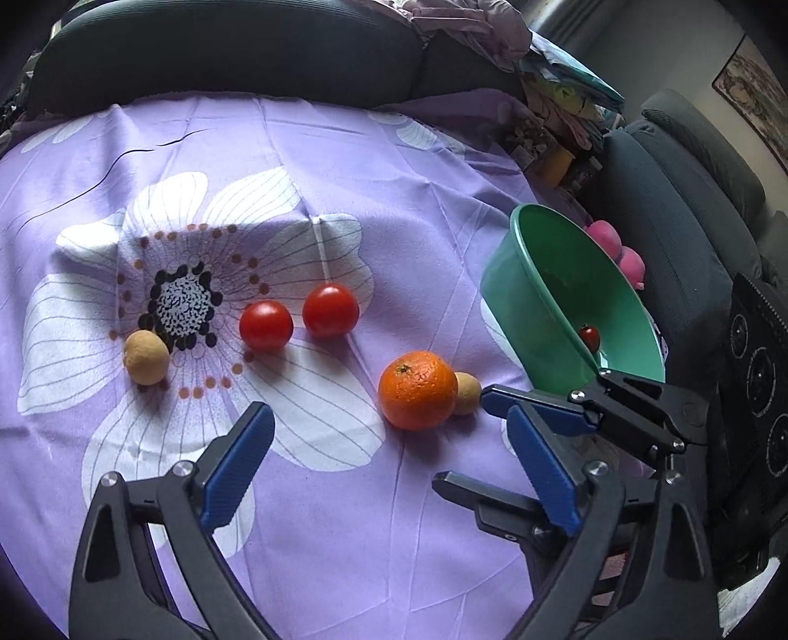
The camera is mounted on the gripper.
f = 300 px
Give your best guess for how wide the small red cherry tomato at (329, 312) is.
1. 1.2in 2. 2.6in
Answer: 1
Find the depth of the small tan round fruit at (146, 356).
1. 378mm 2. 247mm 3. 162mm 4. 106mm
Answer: 4
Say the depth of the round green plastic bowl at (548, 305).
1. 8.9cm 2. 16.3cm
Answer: 2
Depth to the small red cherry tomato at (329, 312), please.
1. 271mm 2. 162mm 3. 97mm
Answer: 2
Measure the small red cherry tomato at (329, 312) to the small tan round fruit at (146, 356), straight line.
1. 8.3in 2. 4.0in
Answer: 2
